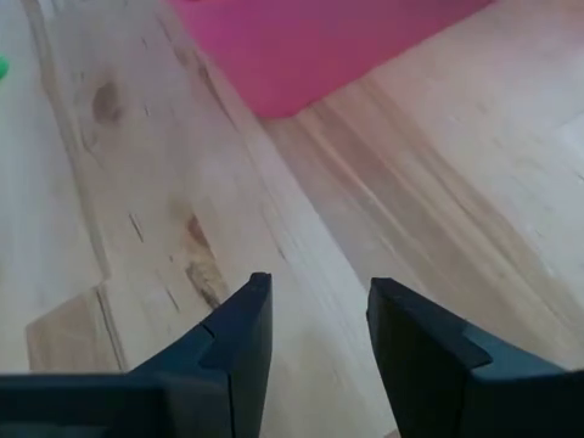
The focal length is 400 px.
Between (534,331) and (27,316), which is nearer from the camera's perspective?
(534,331)

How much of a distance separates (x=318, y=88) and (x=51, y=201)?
14.2 centimetres

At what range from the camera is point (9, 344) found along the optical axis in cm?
16.4

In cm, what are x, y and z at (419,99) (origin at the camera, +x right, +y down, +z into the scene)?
(5.3, -5.0, 16.6)

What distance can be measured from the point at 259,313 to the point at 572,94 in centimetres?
14.7

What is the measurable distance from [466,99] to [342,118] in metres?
0.050

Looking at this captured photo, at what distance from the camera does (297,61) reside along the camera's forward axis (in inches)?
7.56

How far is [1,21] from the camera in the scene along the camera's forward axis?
28.9cm

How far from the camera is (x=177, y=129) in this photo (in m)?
0.194

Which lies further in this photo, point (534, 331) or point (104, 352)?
point (104, 352)

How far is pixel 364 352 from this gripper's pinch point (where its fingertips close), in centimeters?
3.4

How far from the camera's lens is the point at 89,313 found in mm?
161

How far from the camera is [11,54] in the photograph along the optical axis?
265 mm

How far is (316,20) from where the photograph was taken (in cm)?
20.2

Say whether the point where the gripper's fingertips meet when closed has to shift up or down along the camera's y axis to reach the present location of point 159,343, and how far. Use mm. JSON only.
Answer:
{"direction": "down", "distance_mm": 28}

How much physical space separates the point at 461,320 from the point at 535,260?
0.227 feet

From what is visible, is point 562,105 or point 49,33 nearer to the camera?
point 562,105

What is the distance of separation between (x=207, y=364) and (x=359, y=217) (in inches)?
3.95

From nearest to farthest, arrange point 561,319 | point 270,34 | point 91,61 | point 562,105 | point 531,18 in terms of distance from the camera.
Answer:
point 561,319, point 562,105, point 531,18, point 270,34, point 91,61

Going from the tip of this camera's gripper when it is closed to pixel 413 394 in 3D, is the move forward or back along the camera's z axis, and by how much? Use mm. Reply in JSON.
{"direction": "back", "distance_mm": 33}

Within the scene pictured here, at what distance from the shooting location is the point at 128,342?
0.151 m

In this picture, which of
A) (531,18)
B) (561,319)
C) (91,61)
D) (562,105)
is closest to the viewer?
(561,319)

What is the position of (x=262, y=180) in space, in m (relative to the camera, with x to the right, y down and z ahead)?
(-0.013, -0.016, 0.168)

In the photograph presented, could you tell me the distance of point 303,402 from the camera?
0.126m

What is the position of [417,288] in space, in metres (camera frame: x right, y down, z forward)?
(0.042, 0.023, 0.133)

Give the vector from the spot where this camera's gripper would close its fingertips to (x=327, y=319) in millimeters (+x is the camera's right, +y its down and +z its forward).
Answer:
(3, 15, 27)

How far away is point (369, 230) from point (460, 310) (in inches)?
1.61
